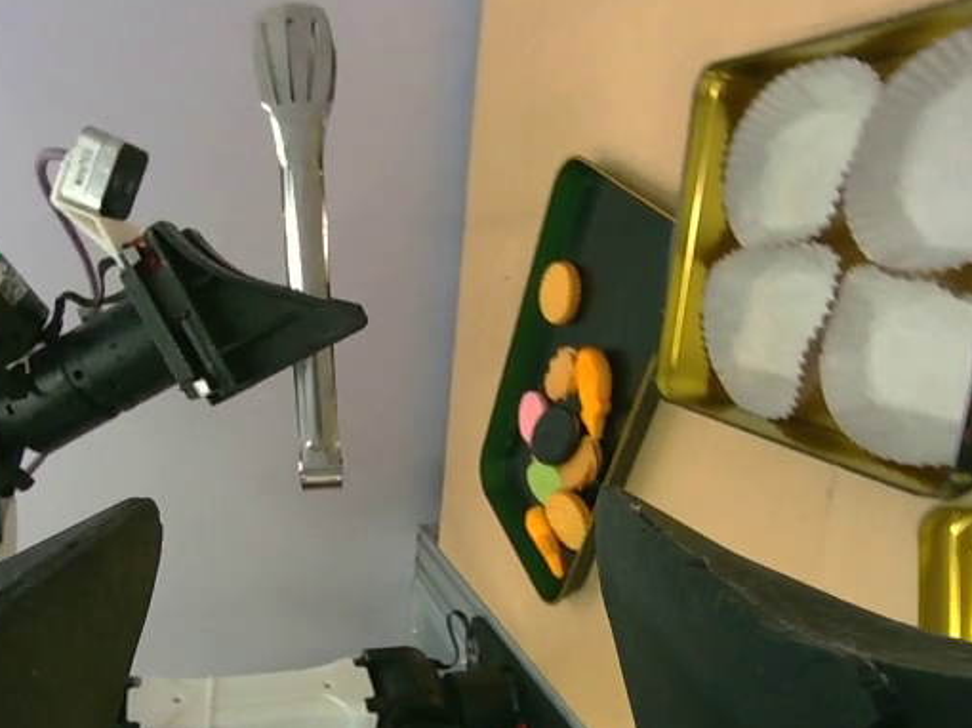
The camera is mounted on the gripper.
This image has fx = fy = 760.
Query: Suppose the gold tin at [727, 88] gets flicked horizontally so it leaves the picture as soon as possible. Does it go right or left?
Result: Right.
Query: Moving the white paper cup at [799, 132] which way, left or right, would make it less off-centre in the picture?
Result: Left.
